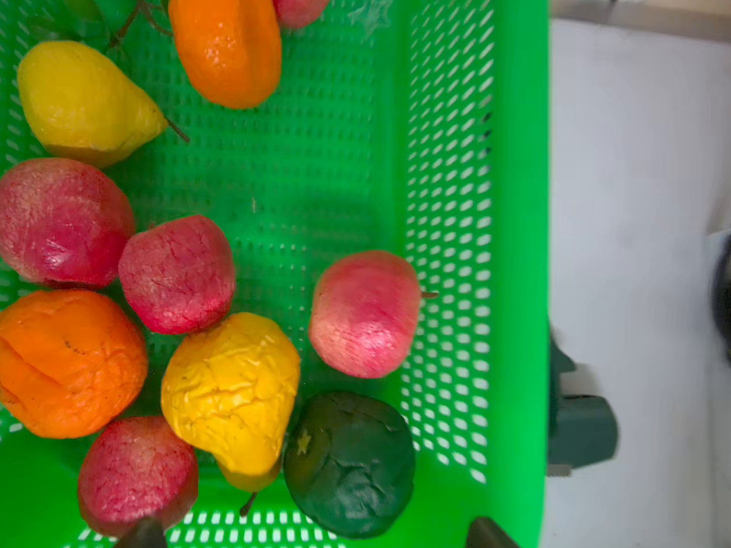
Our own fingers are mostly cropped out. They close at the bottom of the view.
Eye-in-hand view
sideways and up-down fingertip shift to the green basket at [514, 215] (centimetres): 8.0 right / 5.4 up
fingers to the green basket at [514, 215] forward along the gripper's axis (centimetres): 9.2
